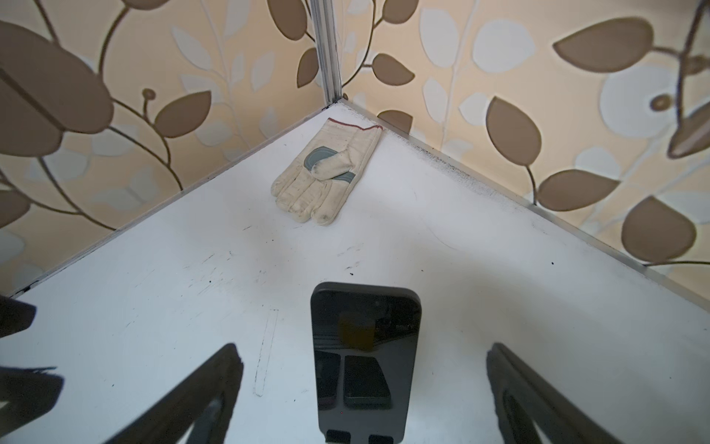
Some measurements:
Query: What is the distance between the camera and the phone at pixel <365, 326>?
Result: Along the camera's viewing axis, the phone at pixel <365, 326> is 6.8 inches out.
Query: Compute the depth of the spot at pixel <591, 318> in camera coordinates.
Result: By my estimate, the spot at pixel <591, 318> is 12.5 inches from the camera.
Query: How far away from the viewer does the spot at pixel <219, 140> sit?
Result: The camera is separated from the spot at pixel <219, 140> by 20.4 inches.
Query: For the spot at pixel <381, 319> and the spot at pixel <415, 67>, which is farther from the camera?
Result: Ranking the spot at pixel <381, 319> and the spot at pixel <415, 67> by depth, the farther comes out as the spot at pixel <415, 67>.
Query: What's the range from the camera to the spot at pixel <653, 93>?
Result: The picture puts the spot at pixel <653, 93> at a depth of 10.6 inches.
